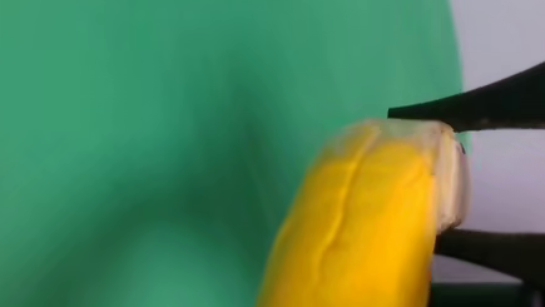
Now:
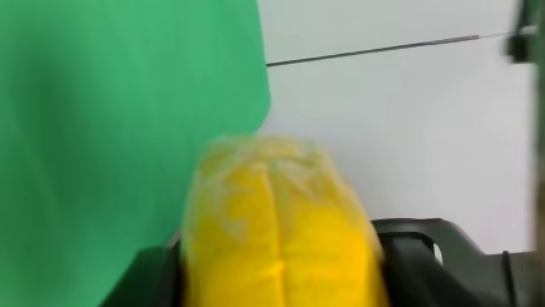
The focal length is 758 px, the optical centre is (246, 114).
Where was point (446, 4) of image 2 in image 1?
out of view
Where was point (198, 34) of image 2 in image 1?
[404, 91]
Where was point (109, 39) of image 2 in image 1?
[325, 88]
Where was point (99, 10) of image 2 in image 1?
[318, 63]
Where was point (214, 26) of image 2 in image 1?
[420, 85]
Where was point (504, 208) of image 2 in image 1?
out of view
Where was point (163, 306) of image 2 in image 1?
on the gripper
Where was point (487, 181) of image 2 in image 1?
out of view
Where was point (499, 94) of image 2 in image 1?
out of view
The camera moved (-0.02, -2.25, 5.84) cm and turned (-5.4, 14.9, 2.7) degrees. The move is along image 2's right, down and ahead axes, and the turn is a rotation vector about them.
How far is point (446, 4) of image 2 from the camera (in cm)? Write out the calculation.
Match in image 1: out of view, so can't triangulate
Depth ≈ 83.8 cm
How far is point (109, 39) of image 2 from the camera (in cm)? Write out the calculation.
Match in image 1: (325, 88)
Lens distortion: small
Without the rotation = (325, 88) rotated by (5.4, -14.9, -2.7) degrees = (123, 16)
Parallax in y = 16 − 39 = -23 px
Pixels from centre = 16 − 114 = -98 px
Depth = (focal length × move down − pixels from centre × move ahead) / parallax = (758 × (-2.25) − (-98) × 5.84) / (-23) = (-1705.5 − (-572.32)) / (-23) = -1133.18 / (-23) = 49.3 cm
